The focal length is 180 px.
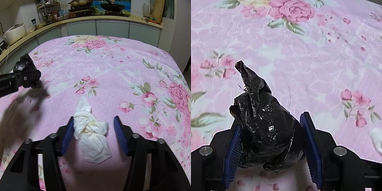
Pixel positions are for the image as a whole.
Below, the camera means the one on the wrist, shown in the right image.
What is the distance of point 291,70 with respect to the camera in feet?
0.669

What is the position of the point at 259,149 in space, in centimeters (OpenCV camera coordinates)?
(-1.4, 2.8, 9.0)

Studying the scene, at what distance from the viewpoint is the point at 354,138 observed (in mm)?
167

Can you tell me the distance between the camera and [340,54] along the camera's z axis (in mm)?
235

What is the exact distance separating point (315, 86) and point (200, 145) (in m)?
0.133

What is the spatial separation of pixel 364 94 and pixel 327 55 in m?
0.070

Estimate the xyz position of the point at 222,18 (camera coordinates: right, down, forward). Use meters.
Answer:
(-0.094, -0.112, 0.235)

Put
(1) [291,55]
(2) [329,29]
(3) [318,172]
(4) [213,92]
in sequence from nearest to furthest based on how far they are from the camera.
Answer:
(3) [318,172]
(4) [213,92]
(1) [291,55]
(2) [329,29]

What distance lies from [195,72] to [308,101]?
0.415 ft

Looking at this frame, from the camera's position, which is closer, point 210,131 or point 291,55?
point 210,131

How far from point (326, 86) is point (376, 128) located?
7.5cm

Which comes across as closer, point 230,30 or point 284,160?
point 284,160

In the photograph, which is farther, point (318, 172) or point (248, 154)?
point (248, 154)

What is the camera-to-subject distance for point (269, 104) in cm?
9.5

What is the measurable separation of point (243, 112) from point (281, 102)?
0.277 feet

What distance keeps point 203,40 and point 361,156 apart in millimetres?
229

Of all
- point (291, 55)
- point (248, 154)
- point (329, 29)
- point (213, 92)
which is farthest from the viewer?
point (329, 29)

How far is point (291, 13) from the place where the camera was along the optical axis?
26.9 cm

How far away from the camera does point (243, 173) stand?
134 mm

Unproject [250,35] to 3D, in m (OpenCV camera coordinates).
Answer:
(-0.048, -0.079, 0.225)

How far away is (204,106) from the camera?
0.522 ft

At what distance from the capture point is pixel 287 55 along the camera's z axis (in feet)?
0.709

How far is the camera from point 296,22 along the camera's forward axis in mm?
259
